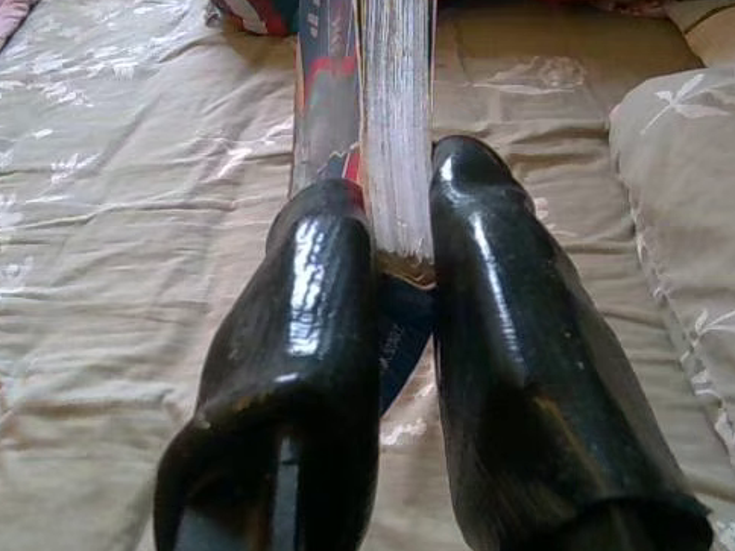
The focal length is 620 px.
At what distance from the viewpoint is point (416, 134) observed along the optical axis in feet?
0.281

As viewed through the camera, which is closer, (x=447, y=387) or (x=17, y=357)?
(x=447, y=387)

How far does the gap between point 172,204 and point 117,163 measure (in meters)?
0.112

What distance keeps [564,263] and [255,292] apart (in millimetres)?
35

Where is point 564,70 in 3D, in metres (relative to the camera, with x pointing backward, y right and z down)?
(-0.748, 0.246, -0.257)

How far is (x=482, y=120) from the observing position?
27.41 inches

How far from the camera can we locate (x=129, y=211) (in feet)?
2.098

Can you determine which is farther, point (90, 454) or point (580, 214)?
point (580, 214)

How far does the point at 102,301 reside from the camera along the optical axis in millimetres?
557

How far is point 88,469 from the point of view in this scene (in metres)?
0.447

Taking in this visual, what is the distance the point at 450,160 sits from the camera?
3.30 inches

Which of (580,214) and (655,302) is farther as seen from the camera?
(580,214)

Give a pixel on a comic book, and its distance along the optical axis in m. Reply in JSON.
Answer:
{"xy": [362, 53], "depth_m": 0.093}

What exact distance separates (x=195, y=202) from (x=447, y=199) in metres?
0.601

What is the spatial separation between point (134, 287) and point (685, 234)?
0.478 meters

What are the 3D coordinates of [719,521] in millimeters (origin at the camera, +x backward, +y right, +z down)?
(-390, 222, 156)

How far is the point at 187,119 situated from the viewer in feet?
2.451

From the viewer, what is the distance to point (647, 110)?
57.1cm
